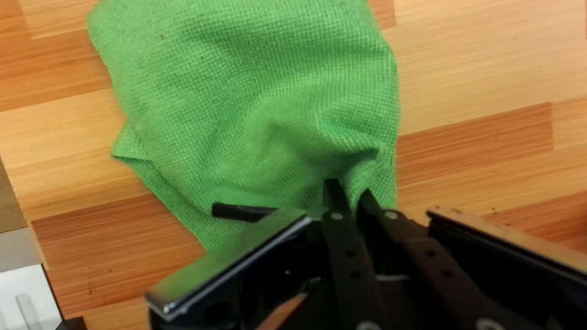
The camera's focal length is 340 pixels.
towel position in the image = <220, 92>
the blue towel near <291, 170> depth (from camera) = blue towel not visible
